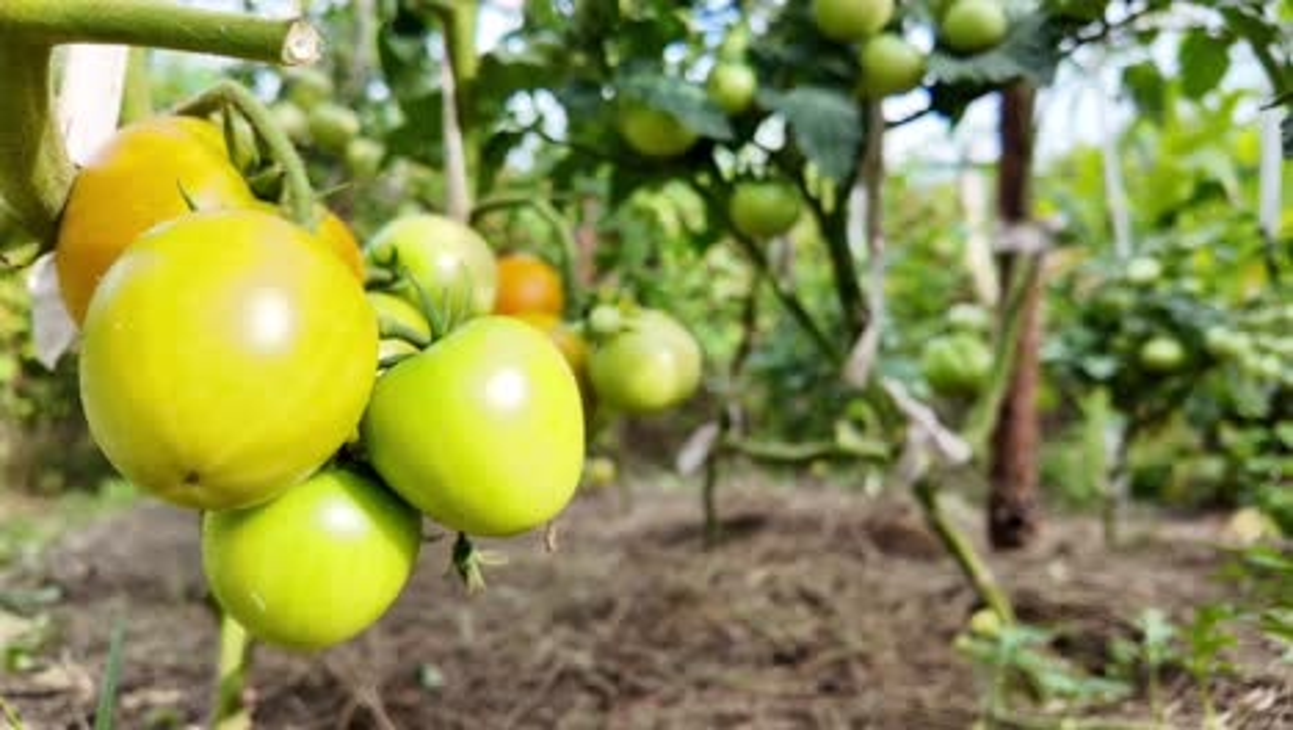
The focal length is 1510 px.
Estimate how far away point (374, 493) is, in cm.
38.8
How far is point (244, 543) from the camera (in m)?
0.37
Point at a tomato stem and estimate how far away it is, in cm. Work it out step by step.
Location: (269, 136)
Edge pixels: (214, 87), (316, 222)
Span in pixels = √((316 − 214)² + (222 − 87)²) = 169 px
Real span ≈ 4.3 cm
Depth = focal length × real span / span in pixels = 1510 × 4.3 / 169 = 38.4 cm
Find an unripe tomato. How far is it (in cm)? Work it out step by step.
Location: (225, 358)
Edge pixels: (122, 474), (324, 250)
Span in pixels = √((324 − 122)² + (474 − 250)²) = 302 px
Real span ≈ 6.8 cm
Depth = focal length × real span / span in pixels = 1510 × 6.8 / 302 = 34.0 cm
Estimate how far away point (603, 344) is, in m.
0.54
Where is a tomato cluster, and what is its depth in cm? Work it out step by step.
Location: (305, 380)
Edge pixels: (67, 208), (526, 529)
Span in pixels = √((526 − 67)² + (529 − 208)²) = 560 px
Real span ≈ 13.8 cm
Depth = focal length × real span / span in pixels = 1510 × 13.8 / 560 = 37.2 cm
